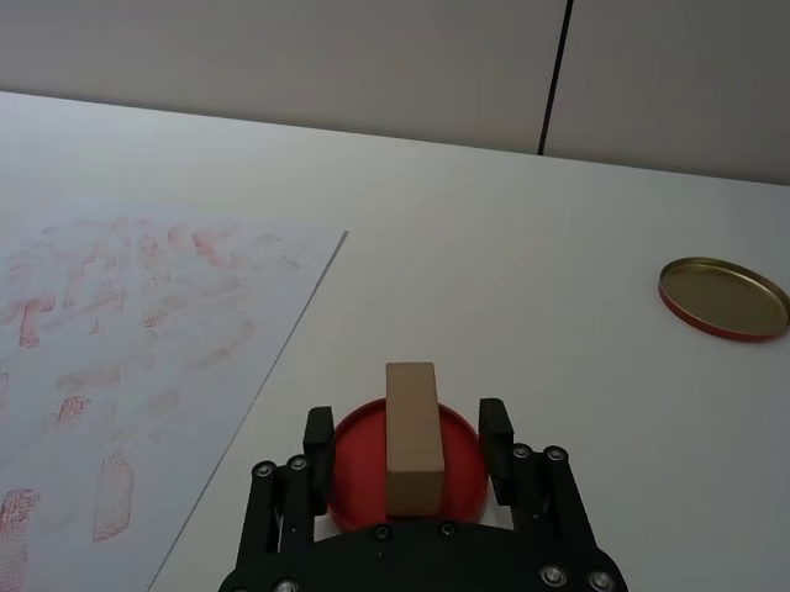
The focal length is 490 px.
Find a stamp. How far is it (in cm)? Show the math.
Pixel: (412, 434)
Edges: (387, 439), (441, 439)
Span in pixels = 441 - 387 = 54 px
True span ≈ 1.7 cm
Distance from the camera = focal length × true span / span in pixels = 490 × 1.7 / 54 = 15.4 cm
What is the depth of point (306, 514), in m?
0.133
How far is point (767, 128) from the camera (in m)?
0.349
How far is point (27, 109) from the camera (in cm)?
47.3
